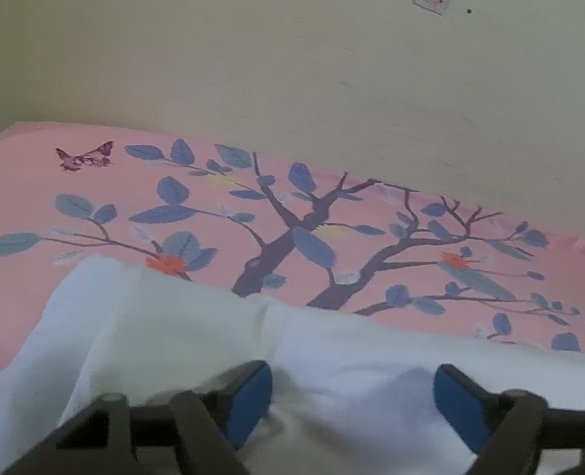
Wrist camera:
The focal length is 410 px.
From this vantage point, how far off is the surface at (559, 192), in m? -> 0.414m
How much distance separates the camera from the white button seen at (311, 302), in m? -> I can't tell, because I don't see any white button.
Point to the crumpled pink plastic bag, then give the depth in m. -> There isn't a crumpled pink plastic bag in this view.
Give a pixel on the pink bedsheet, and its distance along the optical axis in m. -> (9, 198), 0.267m
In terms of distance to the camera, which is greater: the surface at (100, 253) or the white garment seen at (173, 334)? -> The surface at (100, 253)
